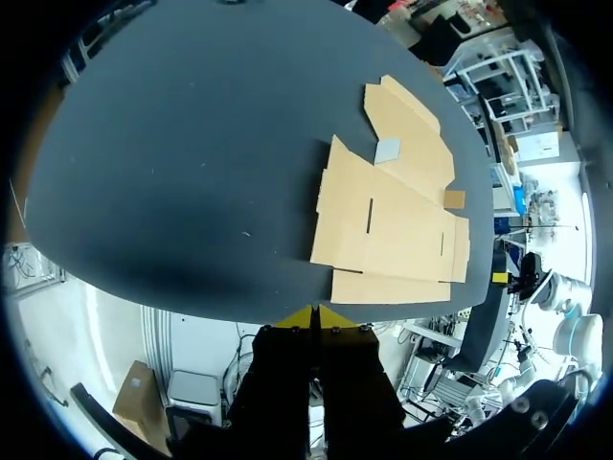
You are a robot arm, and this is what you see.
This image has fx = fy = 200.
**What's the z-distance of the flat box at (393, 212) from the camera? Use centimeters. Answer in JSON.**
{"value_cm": 26.3}

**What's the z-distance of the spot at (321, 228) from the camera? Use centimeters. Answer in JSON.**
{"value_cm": 18.9}

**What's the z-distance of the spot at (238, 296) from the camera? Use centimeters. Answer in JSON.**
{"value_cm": 17.2}

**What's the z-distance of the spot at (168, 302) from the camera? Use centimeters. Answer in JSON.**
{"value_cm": 14.1}

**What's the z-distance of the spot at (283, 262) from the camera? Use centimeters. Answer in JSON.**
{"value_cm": 19.3}

